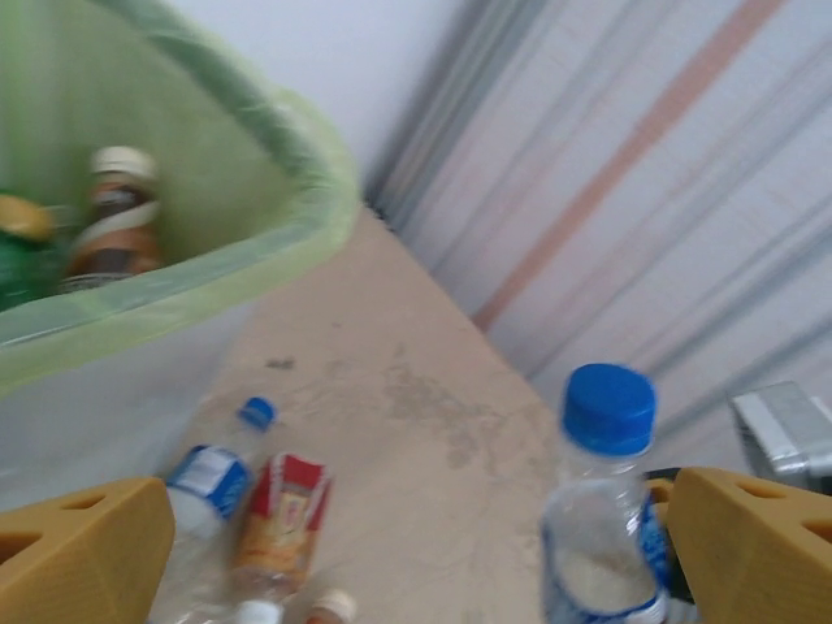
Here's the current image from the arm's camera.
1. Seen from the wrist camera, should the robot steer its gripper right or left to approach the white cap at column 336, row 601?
Left.
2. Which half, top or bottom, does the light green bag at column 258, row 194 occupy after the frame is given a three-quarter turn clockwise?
Bottom.
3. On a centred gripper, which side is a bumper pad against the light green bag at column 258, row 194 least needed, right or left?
Right.
